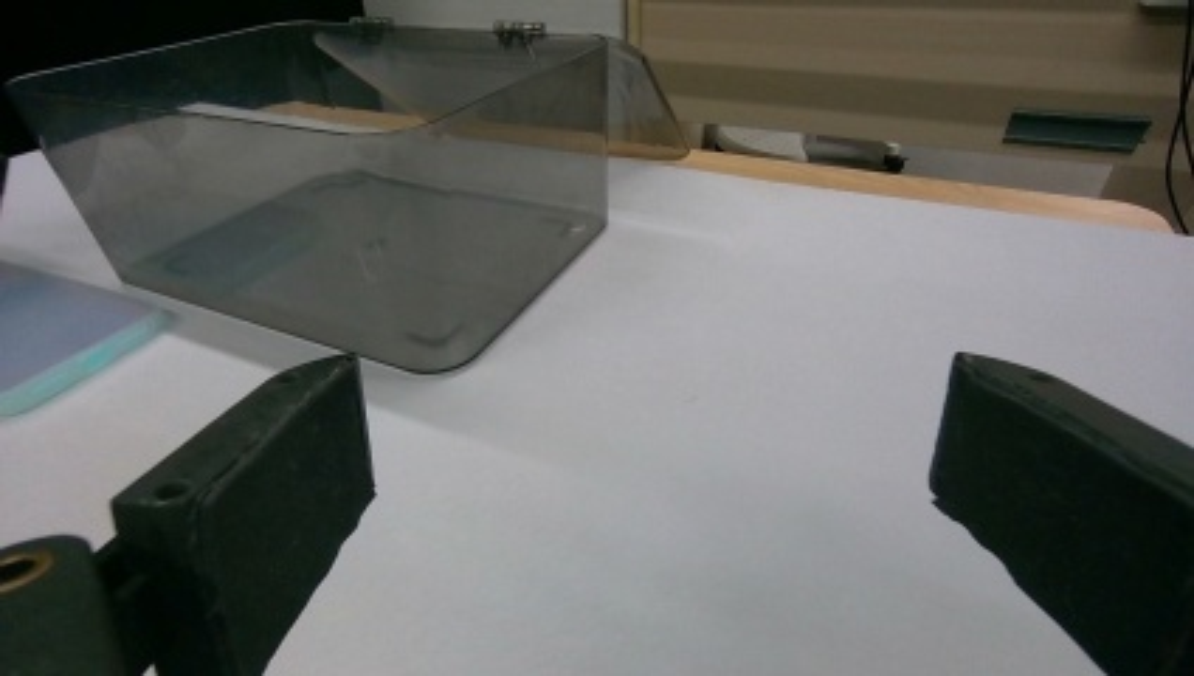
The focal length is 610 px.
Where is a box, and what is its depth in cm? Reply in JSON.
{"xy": [350, 212], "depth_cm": 20.9}
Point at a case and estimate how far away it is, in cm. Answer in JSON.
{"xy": [54, 330], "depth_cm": 28.2}
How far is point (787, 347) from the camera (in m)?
0.254
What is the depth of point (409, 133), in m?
0.188
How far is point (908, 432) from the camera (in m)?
0.212
